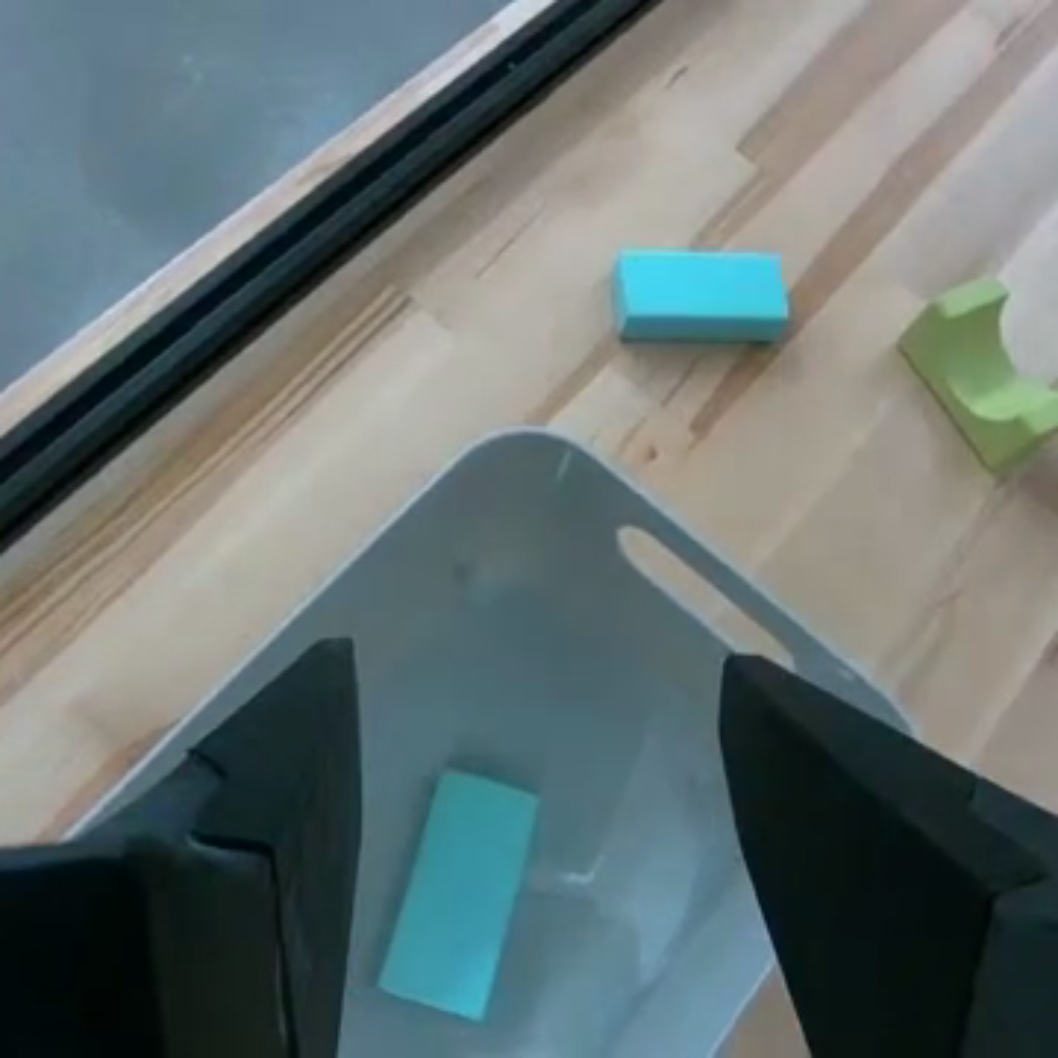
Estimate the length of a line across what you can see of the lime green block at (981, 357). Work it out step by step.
Physical size ≈ 6.1 cm
Endpoints: (939, 301), (1045, 442)
Size in the image = √((1045 - 939)² + (442 - 301)²) = 176 px
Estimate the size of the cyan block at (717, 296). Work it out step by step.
Physical size ≈ 6.2 cm
Endpoints: (618, 294), (785, 299)
Size in the image = √((785 - 618)² + (299 - 294)²) = 167 px
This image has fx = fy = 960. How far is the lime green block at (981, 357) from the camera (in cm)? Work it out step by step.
Distance = focal length × physical size / size in the image = 960 × 6.1 / 176 = 33.3 cm
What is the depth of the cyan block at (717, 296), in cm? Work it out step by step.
Distance = focal length × physical size / size in the image = 960 × 6.2 / 167 = 35.6 cm
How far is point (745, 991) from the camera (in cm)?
22.2
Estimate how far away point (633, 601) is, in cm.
27.5
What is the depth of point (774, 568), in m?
0.32
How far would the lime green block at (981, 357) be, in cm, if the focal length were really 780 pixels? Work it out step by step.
Distance = focal length × physical size / size in the image = 780 × 6.1 / 176 = 27.0 cm
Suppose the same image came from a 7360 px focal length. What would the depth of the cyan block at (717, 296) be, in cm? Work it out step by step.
Distance = focal length × physical size / size in the image = 7360 × 6.2 / 167 = 273.2 cm
